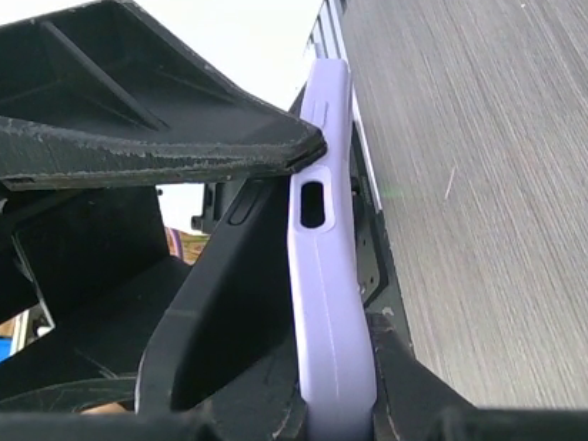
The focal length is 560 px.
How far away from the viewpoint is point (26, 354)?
189 mm

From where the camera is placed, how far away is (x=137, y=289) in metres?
0.209

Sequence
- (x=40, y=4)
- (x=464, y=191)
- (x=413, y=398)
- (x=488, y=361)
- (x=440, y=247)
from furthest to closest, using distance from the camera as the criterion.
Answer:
(x=40, y=4) → (x=440, y=247) → (x=464, y=191) → (x=488, y=361) → (x=413, y=398)

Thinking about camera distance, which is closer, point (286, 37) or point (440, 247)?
point (440, 247)

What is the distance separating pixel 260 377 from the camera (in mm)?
94

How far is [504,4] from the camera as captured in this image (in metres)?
0.353

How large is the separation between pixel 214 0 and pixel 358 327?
0.681 metres

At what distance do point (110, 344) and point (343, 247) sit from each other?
0.115 meters

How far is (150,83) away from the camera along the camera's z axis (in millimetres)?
158

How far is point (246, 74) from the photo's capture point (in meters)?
0.798

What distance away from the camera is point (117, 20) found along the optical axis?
16.6 centimetres

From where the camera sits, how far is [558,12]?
303 mm

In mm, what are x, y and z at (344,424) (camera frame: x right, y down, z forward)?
(7, 30, 80)

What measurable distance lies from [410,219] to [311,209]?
0.346 m

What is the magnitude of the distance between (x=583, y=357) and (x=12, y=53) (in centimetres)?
26.6

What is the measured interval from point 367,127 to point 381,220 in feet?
0.352

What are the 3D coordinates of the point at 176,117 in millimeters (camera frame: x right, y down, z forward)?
(-29, -25, 143)

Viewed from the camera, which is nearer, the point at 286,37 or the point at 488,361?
the point at 488,361

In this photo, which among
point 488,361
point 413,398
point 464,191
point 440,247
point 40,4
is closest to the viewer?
point 413,398

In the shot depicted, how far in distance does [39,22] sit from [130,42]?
2.3cm

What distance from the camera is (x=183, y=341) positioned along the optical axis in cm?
9.5

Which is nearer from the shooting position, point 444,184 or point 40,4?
point 444,184

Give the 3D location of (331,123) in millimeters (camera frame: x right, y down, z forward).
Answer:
(10, -24, 142)
